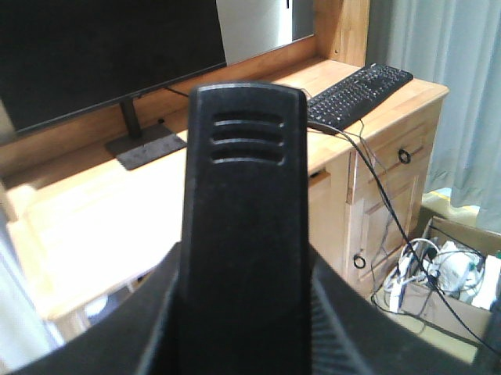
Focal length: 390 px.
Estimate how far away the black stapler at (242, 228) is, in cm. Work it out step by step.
Real span: about 3.2 cm
Edge pixels: (182, 228), (308, 228)
Span in the image = 308 - 182 = 126 px
Depth = focal length * real span / span in the image = 390 * 3.2 / 126 = 9.9 cm
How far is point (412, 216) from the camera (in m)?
1.355
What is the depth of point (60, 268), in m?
0.664
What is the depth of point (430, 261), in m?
1.351
